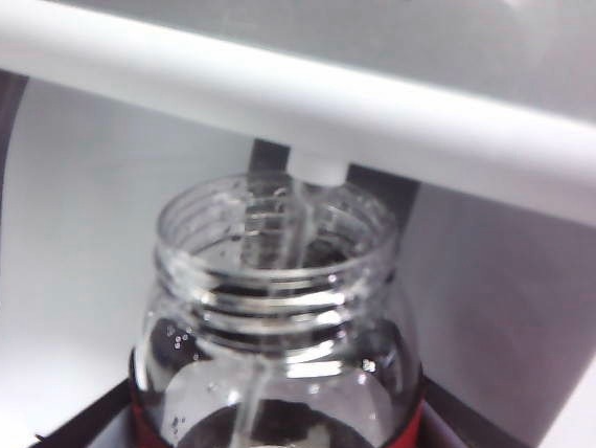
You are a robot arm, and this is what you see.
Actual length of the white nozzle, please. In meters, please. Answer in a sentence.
I'd guess 0.011 metres.
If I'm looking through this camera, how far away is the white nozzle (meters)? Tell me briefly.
0.083 metres, roughly.
